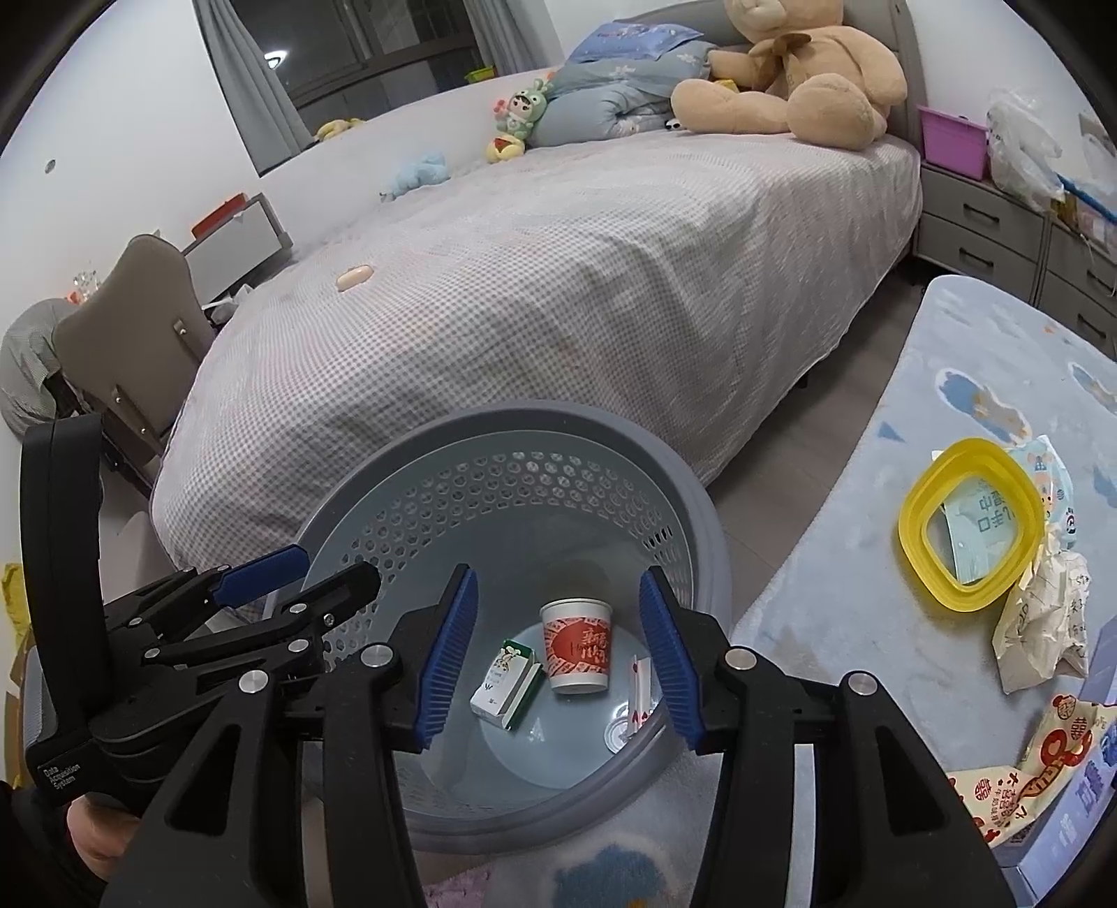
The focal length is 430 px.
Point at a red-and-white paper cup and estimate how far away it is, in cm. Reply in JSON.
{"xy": [574, 645], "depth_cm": 36.5}
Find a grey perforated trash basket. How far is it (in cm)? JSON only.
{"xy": [490, 431], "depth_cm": 29.4}
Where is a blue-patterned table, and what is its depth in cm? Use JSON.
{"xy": [909, 431], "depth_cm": 19.5}
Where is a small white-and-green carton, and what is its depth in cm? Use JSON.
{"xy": [505, 678], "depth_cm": 37.9}
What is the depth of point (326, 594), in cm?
14.4
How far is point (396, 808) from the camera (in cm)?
4.6
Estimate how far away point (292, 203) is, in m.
1.144
